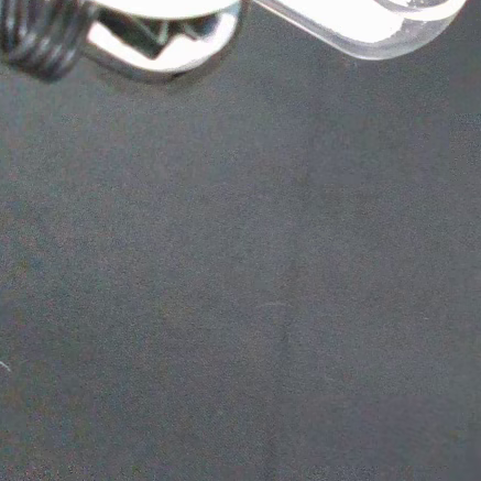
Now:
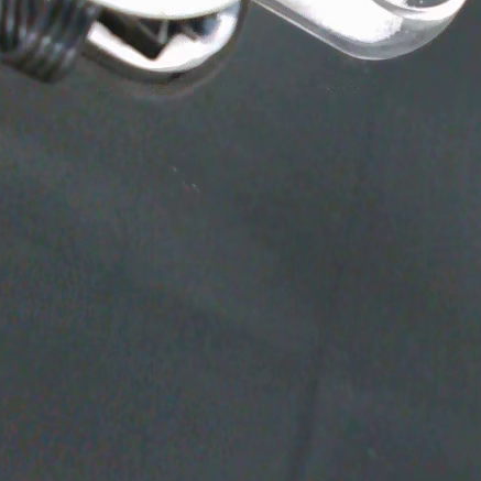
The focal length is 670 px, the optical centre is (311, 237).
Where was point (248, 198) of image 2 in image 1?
[103, 357]
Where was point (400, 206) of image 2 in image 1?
[365, 299]
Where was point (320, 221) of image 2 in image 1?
[235, 359]
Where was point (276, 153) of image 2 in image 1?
[151, 271]
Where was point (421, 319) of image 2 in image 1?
[421, 473]
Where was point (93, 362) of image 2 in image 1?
out of view
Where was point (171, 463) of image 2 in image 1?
out of view
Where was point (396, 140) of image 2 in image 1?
[348, 201]
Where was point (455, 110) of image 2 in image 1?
[432, 138]
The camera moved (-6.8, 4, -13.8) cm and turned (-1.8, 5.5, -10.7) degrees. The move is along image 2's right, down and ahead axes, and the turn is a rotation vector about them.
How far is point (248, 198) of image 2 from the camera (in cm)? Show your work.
Same point in image 1: (103, 357)
Lens distortion: small
Without the rotation = (103, 357) rotated by (1.8, -5.5, 10.7) degrees = (14, 291)
Shift in x = 14 - 248 = -234 px
Pixels from centre = 14 - 311 = -297 px
Depth = (focal length · move right - pixels from centre · move ahead) / shift = (670 · (-6.8) - (-297) · (-13.8)) / (-234) = (-4556 - 4098.6) / (-234) = -8654.6 / (-234) = 37.0 cm
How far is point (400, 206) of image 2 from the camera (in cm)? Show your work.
Same point in image 1: (365, 299)
Lens distortion: small
Without the rotation = (365, 299) rotated by (1.8, -5.5, 10.7) degrees = (290, 281)
Shift in x = 290 - 400 = -110 px
Pixels from centre = 290 - 311 = -21 px
Depth = (focal length · move right - pixels from centre · move ahead) / shift = (670 · (-6.8) - (-21) · (-13.8)) / (-110) = (-4556 - 289.8) / (-110) = -4845.8 / (-110) = 44.1 cm
